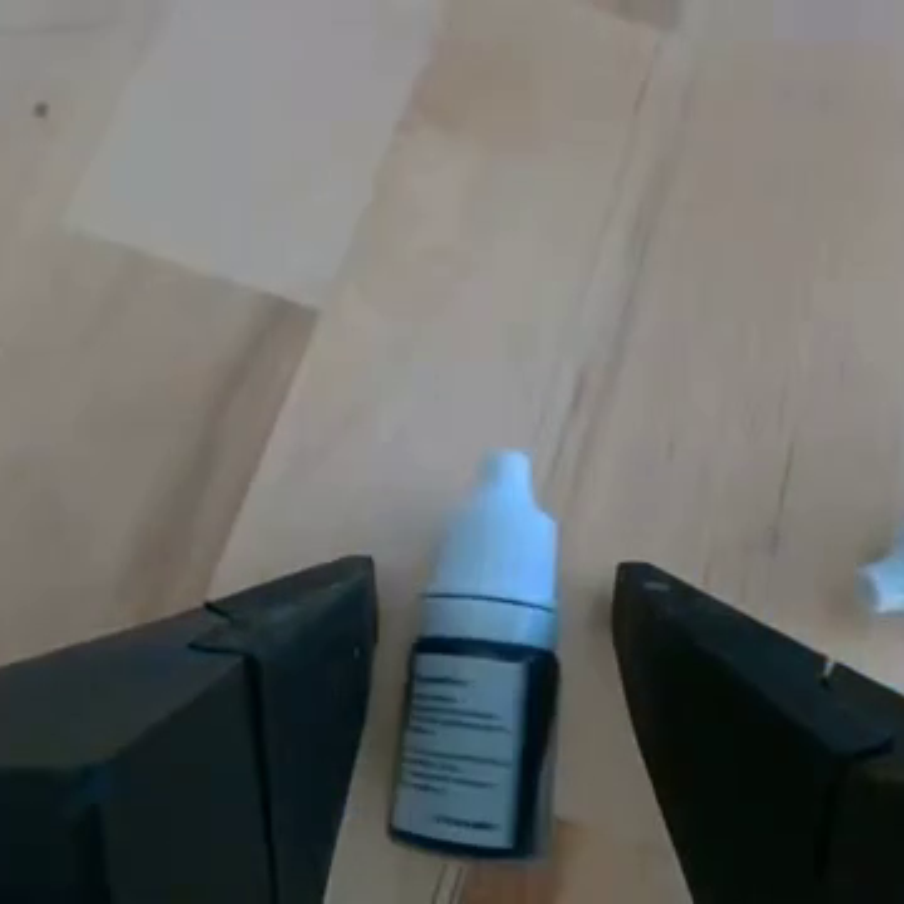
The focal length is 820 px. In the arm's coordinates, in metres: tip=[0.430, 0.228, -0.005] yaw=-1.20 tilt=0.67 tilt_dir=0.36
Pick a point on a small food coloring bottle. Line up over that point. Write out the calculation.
Small food coloring bottle: at (473, 691)
Going straight down, the gripper lands at: (506, 595)
Error right in the picture ≈ -0.005 m
Error up in the picture ≈ -0.013 m
Picture right, in the arm's axes = (cos(yaw), sin(yaw)) = (cos(-1.20), sin(-1.20)) = (0.362, -0.932)
Picture up, in the arm's axes = (-sin(yaw), cos(yaw)) = (0.932, 0.362)
Move = error right · picture right + error up · picture up = -0.005 · (0.362, -0.932) + (-0.013) · (0.932, 0.362) = (-0.014, 0.000) m
New position = tip + move = (0.430, 0.228) + (-0.014, 0.000) = (0.416, 0.228) m
Length of the move = √((-0.014)² + 0.000²) = 0.014 m
Lined up before the move (within 0.02 m)? 0.014 < 0.02, so yes
